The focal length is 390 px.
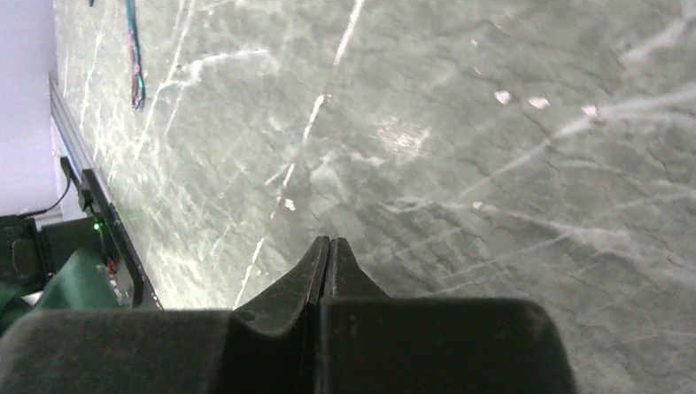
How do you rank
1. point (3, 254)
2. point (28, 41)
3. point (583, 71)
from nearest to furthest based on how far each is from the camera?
point (583, 71) → point (3, 254) → point (28, 41)

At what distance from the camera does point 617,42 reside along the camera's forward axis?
0.10 m

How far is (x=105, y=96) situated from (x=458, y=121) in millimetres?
413

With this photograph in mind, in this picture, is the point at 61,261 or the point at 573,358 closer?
the point at 573,358

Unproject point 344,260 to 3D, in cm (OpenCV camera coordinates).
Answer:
(-0.1, 1.9, 11.4)

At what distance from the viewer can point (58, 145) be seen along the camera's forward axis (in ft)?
2.02

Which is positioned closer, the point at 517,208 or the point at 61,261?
the point at 517,208

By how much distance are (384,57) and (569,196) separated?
0.08 metres

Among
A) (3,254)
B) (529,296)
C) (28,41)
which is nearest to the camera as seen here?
(529,296)

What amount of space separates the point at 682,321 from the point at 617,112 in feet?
0.18

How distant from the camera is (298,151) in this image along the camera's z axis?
0.19m

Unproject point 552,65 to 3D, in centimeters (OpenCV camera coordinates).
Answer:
(5.7, -3.6, 10.5)

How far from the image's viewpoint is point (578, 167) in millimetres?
105

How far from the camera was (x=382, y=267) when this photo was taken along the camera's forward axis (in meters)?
0.17

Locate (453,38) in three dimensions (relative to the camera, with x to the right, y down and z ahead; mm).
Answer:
(34, -51, 124)

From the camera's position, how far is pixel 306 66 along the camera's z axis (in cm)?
17.6

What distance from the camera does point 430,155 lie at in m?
0.14

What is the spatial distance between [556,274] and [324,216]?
0.339 feet

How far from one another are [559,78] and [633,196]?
0.120 feet

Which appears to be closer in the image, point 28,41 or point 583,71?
point 583,71

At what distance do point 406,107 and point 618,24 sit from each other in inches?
2.63

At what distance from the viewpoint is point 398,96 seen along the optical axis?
0.472ft

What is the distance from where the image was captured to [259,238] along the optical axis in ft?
0.76
